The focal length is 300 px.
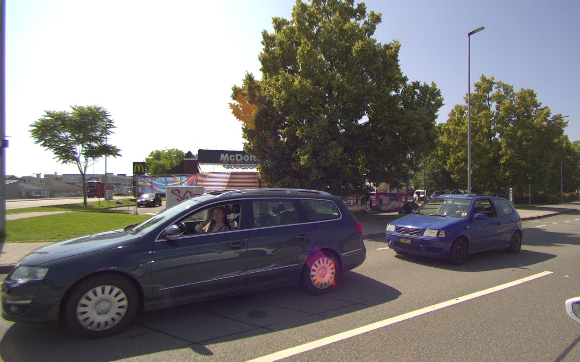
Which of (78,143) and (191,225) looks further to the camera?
(78,143)

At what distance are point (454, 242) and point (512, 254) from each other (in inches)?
76.8

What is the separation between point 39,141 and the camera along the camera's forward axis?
26071mm

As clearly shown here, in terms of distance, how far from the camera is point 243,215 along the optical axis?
3887 mm

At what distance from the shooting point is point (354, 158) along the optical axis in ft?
56.4

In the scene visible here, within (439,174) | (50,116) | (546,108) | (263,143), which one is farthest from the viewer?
(439,174)

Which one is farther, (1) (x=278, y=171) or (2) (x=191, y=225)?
(1) (x=278, y=171)

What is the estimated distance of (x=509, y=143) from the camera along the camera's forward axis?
76.9 feet

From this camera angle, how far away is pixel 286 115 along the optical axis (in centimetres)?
1296

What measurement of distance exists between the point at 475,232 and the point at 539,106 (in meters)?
25.9

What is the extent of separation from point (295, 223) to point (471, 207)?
17.4 feet

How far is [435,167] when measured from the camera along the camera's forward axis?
36.4m

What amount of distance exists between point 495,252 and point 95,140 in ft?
97.8

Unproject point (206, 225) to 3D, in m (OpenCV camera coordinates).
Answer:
(-1.36, 0.64, 4.73)

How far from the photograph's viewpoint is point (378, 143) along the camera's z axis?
15517 mm

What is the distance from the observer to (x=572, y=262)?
604 centimetres

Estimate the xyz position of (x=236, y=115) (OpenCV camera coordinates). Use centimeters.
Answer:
(-287, -332, 1522)

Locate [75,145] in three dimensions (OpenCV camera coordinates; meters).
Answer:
(-19.28, -3.23, 26.48)

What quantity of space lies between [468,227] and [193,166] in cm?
2544

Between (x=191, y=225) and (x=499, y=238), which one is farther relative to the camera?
(x=499, y=238)

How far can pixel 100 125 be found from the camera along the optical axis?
1136 inches

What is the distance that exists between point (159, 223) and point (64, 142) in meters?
28.8

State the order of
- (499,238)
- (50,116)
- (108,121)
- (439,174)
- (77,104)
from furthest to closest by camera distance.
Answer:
1. (439,174)
2. (108,121)
3. (77,104)
4. (50,116)
5. (499,238)
